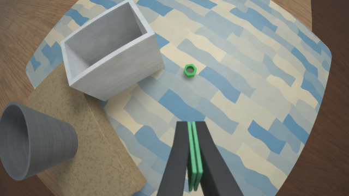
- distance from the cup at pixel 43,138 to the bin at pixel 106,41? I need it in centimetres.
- I'd say 14.8 cm.
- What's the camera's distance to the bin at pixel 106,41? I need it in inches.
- I'd estimate 7.8 in.
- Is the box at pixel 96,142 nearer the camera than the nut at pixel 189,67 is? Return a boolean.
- true
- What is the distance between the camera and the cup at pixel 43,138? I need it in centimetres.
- 10.5 cm.
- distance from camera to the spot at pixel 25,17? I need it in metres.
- Estimated at 0.297 m.
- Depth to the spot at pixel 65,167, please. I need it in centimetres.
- Maybe 16.2 cm.
